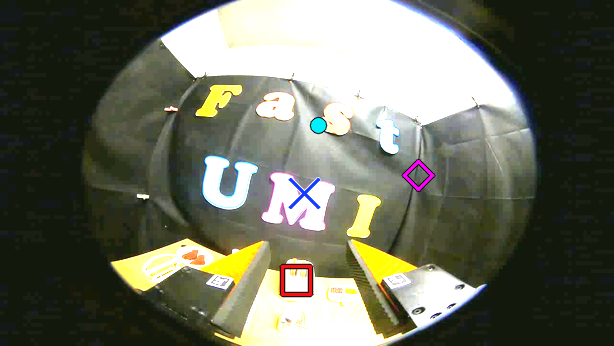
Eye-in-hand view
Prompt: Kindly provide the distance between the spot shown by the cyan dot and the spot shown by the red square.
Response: Approx. 90.0 centimetres

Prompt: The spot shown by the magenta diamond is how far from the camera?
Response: Approx. 94.8 centimetres

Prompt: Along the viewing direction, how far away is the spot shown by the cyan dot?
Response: Approx. 88.6 centimetres

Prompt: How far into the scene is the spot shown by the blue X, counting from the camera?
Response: Approx. 84.0 centimetres

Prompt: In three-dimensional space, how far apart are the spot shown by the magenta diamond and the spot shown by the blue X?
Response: Approx. 83.4 centimetres

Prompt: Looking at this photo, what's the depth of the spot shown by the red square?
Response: Approx. 46.6 centimetres

